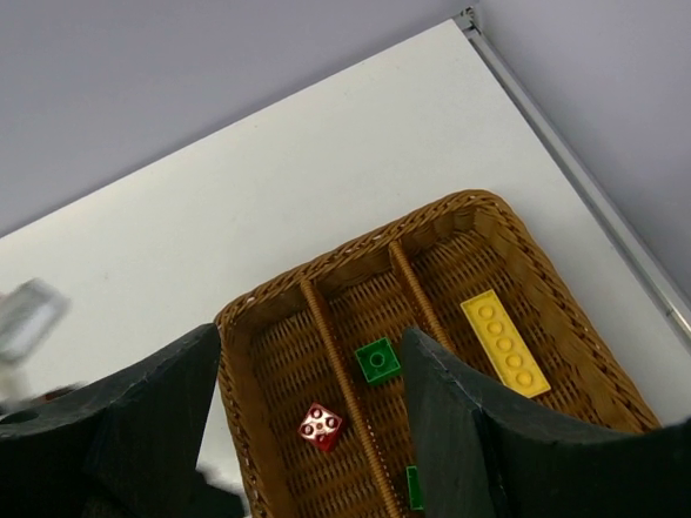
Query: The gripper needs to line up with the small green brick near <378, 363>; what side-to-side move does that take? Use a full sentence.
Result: To be in line with the small green brick near <378, 363>, the fingertips should slide 54 millimetres right.
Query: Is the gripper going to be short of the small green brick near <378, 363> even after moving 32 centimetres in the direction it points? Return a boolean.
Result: False
